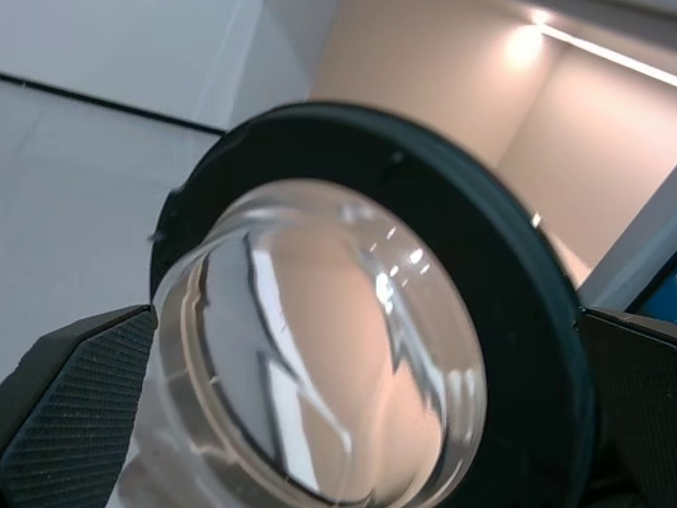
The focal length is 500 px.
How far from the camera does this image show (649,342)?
88 mm

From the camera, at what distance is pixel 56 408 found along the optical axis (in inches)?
2.71

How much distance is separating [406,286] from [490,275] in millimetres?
50

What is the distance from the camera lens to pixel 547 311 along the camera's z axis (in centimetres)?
27.8

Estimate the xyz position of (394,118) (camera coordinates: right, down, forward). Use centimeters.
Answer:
(3.4, -8.3, 31.2)

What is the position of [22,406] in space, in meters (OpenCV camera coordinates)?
(-0.043, 0.021, 0.064)

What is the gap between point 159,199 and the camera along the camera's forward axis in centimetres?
113.6

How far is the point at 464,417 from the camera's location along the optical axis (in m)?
0.310

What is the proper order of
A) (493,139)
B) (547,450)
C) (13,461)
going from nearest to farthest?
1. (13,461)
2. (547,450)
3. (493,139)

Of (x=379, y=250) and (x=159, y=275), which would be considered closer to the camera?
(x=379, y=250)

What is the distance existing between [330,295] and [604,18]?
0.279 m

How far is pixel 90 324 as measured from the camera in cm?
8.5

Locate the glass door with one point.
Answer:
[326,373]

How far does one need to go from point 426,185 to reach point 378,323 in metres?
0.094

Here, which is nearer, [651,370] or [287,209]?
[651,370]

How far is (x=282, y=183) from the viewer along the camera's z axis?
35.1 centimetres

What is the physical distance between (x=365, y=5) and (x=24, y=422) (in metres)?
0.845

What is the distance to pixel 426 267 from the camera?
308 millimetres
